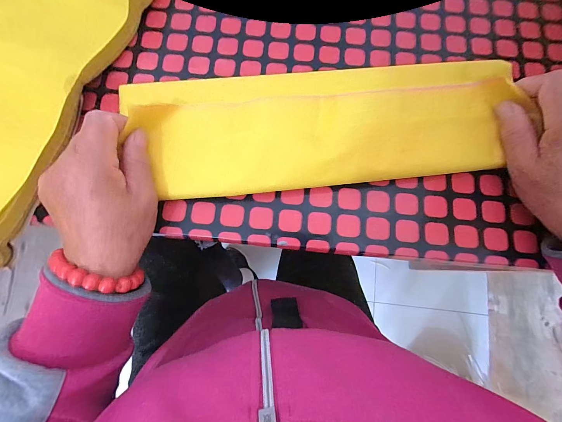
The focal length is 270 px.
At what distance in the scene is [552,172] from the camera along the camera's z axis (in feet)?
0.65

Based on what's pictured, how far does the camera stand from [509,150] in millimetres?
225

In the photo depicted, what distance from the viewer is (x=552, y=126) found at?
195 mm

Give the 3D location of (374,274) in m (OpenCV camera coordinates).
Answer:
(0.333, 0.224, 0.956)

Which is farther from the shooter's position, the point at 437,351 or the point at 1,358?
the point at 437,351

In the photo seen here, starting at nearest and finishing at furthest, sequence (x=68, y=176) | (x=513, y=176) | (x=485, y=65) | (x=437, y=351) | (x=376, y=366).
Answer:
(x=68, y=176)
(x=376, y=366)
(x=513, y=176)
(x=485, y=65)
(x=437, y=351)

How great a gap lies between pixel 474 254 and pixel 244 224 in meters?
0.20

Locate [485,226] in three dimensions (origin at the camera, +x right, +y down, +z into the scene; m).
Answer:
(0.180, 0.014, 0.237)

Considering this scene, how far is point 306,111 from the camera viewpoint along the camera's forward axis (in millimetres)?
241

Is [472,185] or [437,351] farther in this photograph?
[437,351]

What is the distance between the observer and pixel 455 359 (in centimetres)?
81.4

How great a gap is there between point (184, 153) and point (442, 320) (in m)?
1.05

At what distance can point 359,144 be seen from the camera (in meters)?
0.23

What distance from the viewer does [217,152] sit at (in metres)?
0.23

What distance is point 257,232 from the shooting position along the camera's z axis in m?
0.24

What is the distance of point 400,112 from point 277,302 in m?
0.25

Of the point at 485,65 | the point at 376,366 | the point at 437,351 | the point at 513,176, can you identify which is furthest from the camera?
the point at 437,351

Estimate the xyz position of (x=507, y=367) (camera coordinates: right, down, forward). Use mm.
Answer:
(721, 499, 859)

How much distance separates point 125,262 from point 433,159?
0.27 m

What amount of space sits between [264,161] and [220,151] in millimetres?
40

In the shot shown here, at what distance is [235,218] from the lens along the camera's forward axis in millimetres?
240

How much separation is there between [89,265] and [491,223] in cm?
32.6

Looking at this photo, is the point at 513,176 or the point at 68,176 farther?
the point at 513,176
